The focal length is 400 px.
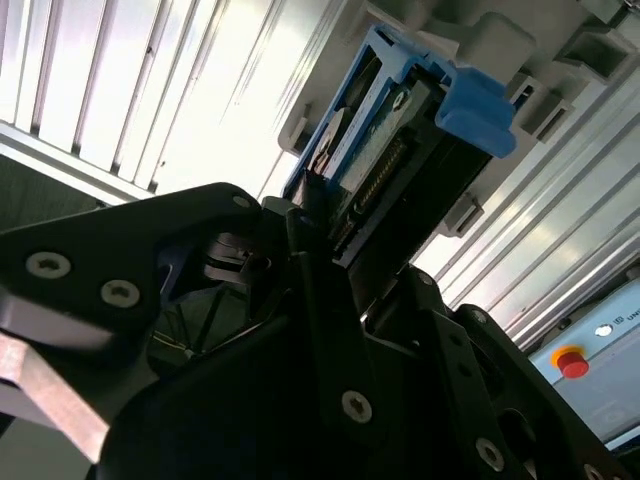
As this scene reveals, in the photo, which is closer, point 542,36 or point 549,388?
point 549,388

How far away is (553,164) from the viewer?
0.38 m

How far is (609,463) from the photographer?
83 mm

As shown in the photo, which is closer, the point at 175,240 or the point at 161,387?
the point at 161,387

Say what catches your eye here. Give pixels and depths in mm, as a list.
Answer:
- disk (385, 161): 107 mm

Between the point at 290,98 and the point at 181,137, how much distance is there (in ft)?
0.37

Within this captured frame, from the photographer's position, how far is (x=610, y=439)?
1.769 feet

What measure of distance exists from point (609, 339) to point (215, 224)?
499mm

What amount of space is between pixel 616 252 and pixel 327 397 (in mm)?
482

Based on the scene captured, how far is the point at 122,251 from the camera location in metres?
0.08

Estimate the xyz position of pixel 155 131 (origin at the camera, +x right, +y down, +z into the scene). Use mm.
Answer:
(-156, -102, 379)

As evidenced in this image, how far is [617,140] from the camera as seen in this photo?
1.185 feet

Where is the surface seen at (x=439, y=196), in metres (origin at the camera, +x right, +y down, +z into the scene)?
(0.032, -0.011, 0.106)

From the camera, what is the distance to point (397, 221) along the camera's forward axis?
111 mm

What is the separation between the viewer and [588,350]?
44.2 centimetres

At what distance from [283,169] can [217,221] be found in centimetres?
30.2

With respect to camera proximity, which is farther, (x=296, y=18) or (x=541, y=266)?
(x=541, y=266)

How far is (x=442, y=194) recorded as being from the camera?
0.10 meters
